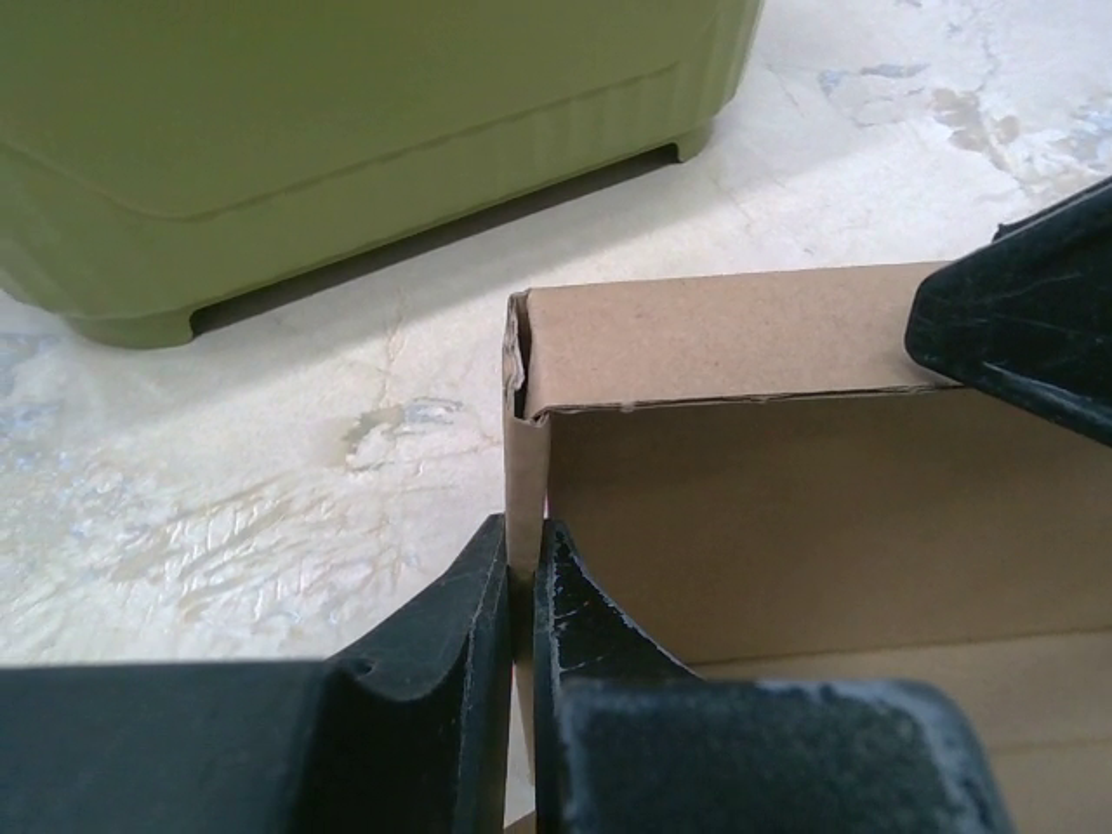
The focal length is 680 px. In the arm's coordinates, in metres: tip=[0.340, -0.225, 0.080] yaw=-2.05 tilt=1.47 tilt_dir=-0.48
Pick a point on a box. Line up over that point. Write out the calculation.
Box: pixel (805, 508)
Where the gripper would land: (529, 534)
Error right in the image: about 0.065 m
Error up in the image: about 0.011 m
Image right, in the arm's axes = (cos(yaw), sin(yaw)) = (cos(-2.05), sin(-2.05)) = (-0.461, -0.887)
Image up, in the arm's axes = (-sin(yaw), cos(yaw)) = (0.887, -0.461)
Move = error right * image right + error up * image up = 0.065 * (-0.461, -0.887) + 0.011 * (0.887, -0.461) = (-0.020, -0.063) m
Goal = tip + move = (0.340, -0.225) + (-0.020, -0.063) = (0.320, -0.288) m
Distance to move = sqrt((-0.020)^2 + (-0.063)^2) = 0.066 m
Already lined up (within 0.02 m)? 0.066 >= 0.02, so no
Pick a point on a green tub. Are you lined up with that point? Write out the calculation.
Green tub: pixel (202, 152)
Where the gripper would land: (529, 534)
Error right in the image: about -0.104 m
Error up in the image: about 0.122 m
Image right, in the arm's axes = (cos(yaw), sin(yaw)) = (cos(-2.05), sin(-2.05)) = (-0.461, -0.887)
Image up, in the arm's axes = (-sin(yaw), cos(yaw)) = (0.887, -0.461)
Move = error right * image right + error up * image up = -0.104 * (-0.461, -0.887) + 0.122 * (0.887, -0.461) = (0.156, 0.036) m
Goal = tip + move = (0.340, -0.225) + (0.156, 0.036) = (0.496, -0.189) m
Distance to move = sqrt(0.156^2 + 0.036^2) = 0.160 m
Lined up (within 0.02 m)? 0.160 >= 0.02, so no
